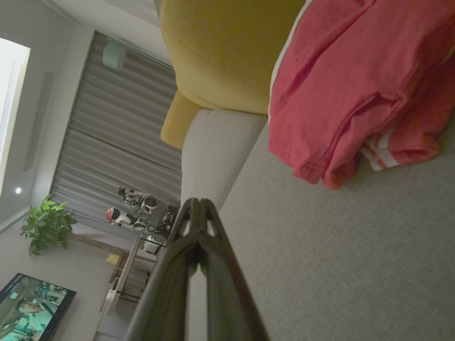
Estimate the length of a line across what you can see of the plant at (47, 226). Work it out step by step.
Physical span ≈ 75.2 cm
Edges: (36, 254), (58, 203)
Span in pixels = sqrt((58 - 36)^2 + (254 - 203)^2) = 56 px
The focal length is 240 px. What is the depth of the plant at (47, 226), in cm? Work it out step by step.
Distance from the camera = focal length * physical span / span in pixels = 240 * 75.2 / 56 = 322.3 cm
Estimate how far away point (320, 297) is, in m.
0.185
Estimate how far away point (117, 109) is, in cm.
365.1
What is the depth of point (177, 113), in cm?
282.9
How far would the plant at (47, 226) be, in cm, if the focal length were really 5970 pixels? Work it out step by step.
Distance from the camera = focal length * physical span / span in pixels = 5970 * 75.2 / 56 = 8016.9 cm
